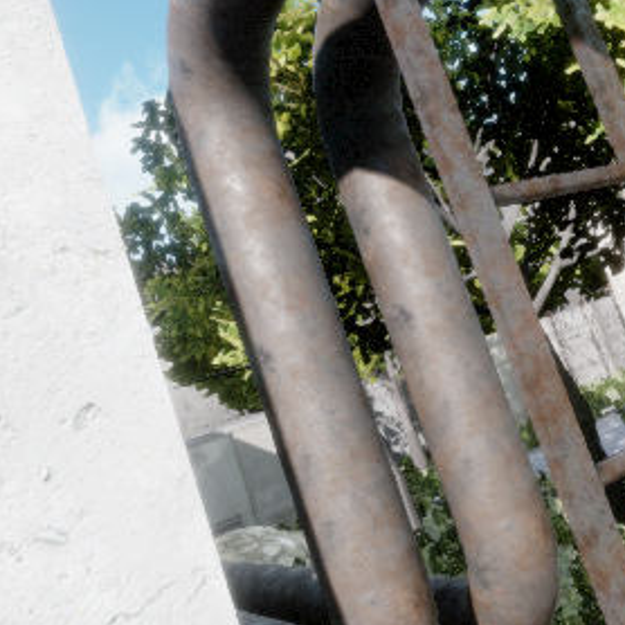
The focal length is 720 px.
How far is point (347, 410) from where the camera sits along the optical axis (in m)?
4.00

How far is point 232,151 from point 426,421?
201cm

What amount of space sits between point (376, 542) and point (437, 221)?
2.02 metres

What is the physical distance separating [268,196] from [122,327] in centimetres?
128

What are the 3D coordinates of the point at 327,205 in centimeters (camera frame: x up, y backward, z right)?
(236, -1570, 42)

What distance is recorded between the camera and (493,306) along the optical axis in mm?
2536

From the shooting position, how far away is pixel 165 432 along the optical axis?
321 cm

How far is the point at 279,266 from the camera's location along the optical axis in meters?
4.09

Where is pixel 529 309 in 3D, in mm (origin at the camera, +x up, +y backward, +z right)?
(17, -2538, 804)

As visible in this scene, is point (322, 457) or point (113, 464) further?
point (322, 457)

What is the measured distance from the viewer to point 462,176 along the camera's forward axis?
258 cm

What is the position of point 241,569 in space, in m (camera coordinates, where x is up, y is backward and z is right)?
(-3.27, -9.64, -0.82)

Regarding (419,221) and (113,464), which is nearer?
(113,464)

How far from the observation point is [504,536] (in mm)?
4220

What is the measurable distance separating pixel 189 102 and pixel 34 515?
235 cm

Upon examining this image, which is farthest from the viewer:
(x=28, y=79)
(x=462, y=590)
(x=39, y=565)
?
(x=462, y=590)

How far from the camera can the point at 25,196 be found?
3262mm

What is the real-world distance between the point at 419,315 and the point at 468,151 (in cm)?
191

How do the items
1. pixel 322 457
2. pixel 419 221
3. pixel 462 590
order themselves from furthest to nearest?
pixel 462 590
pixel 419 221
pixel 322 457

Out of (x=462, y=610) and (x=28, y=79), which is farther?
(x=462, y=610)

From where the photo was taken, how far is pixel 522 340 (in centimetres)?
249

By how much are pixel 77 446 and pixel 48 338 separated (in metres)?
0.46

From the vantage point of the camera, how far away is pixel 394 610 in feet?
12.5
